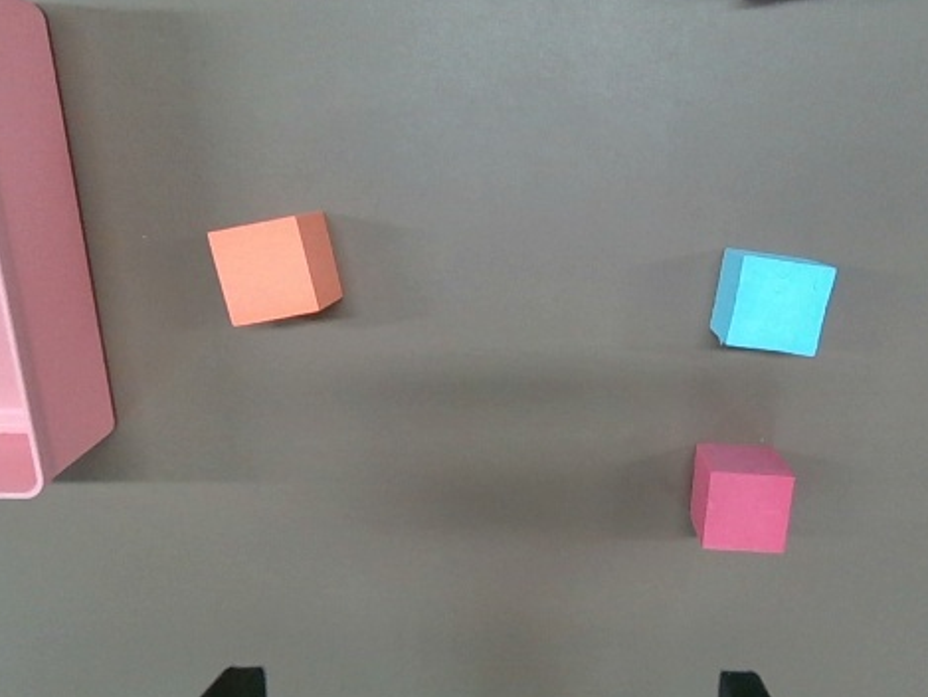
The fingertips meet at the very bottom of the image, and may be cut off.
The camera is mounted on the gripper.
> Is the block at (x=276, y=266) left or right of the gripper, and by how much? In centimetres, please.
left: 16.3 cm
> My camera shows the block at (x=276, y=266); should I move up or down in this frame to point straight at it?
up
> How far does the arm still need to advance before the fingertips are even with the block at (x=276, y=266)? In centimetres, please.
33.8 cm
